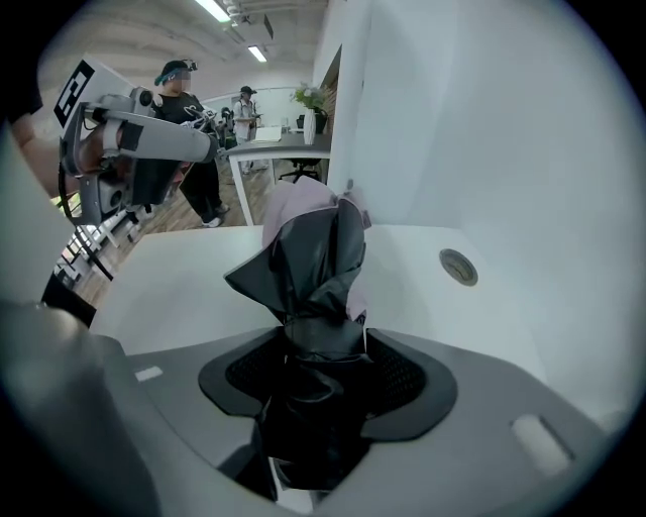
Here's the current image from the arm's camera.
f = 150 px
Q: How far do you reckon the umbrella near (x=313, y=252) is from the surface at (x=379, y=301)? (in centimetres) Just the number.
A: 9.0
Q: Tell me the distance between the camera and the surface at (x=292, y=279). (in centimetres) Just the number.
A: 9.9
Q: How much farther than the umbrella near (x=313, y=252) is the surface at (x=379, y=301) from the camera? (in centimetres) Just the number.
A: 4.3
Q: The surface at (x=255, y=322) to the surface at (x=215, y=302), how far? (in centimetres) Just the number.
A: 5.2
